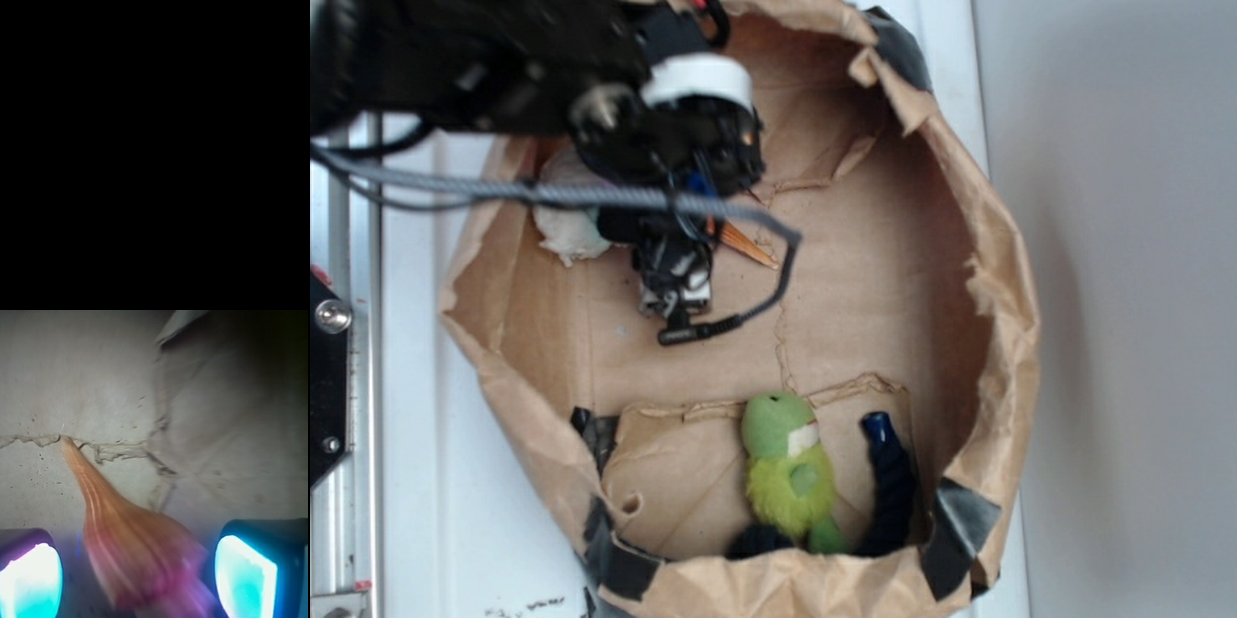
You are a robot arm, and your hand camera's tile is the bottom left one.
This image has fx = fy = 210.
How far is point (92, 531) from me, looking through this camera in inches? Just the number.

3.1

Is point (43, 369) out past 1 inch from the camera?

yes

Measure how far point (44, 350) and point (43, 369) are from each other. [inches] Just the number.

0.4

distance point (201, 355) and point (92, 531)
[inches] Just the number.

3.5

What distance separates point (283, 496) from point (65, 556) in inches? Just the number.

3.6

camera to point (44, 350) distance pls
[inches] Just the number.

3.5

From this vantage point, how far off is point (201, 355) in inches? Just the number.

3.9

